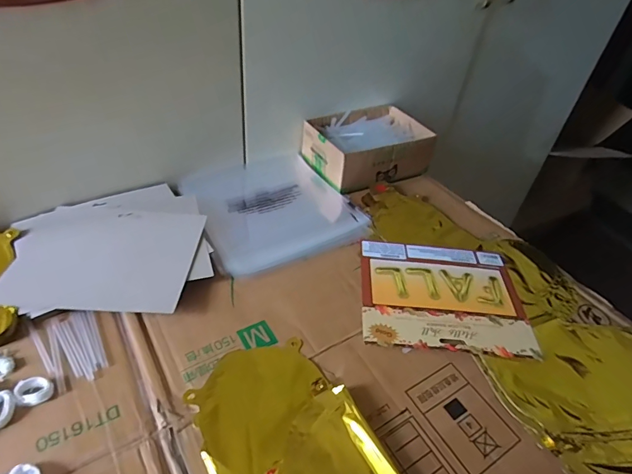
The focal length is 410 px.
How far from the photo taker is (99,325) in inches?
16.84

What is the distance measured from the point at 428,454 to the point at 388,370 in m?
0.083

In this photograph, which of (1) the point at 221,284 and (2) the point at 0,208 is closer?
(1) the point at 221,284

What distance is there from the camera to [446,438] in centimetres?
37.5

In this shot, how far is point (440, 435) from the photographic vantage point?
376mm

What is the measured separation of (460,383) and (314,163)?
16.06 inches

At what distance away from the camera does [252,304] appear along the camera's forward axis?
463 mm

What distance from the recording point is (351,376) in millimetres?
408

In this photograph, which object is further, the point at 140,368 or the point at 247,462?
the point at 140,368

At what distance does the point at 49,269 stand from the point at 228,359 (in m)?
0.236

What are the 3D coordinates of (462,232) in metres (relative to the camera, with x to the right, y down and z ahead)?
(0.216, -0.007, 0.604)

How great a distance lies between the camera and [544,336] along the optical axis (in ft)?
1.544

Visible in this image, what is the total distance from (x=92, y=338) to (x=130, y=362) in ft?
0.170

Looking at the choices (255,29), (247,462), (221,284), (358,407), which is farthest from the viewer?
(255,29)

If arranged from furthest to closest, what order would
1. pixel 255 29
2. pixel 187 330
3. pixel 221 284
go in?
pixel 255 29 → pixel 221 284 → pixel 187 330

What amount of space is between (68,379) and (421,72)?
2.442ft

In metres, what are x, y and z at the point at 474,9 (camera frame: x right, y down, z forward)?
(0.280, -0.401, 0.721)

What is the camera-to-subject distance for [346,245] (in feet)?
1.802

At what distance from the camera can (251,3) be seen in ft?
1.989

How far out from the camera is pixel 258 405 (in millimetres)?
380

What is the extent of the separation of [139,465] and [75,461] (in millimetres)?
51

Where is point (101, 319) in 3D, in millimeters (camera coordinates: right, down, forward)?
(-226, 87, 433)

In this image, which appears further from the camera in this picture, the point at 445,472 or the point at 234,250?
the point at 234,250
